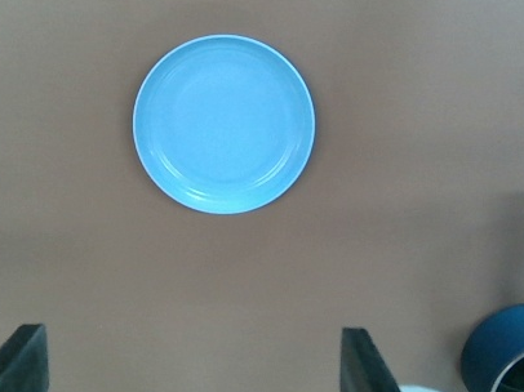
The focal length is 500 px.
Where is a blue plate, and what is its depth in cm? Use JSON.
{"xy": [223, 111], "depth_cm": 56.2}
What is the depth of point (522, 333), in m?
0.571
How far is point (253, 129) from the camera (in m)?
0.567
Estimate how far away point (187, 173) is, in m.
0.578
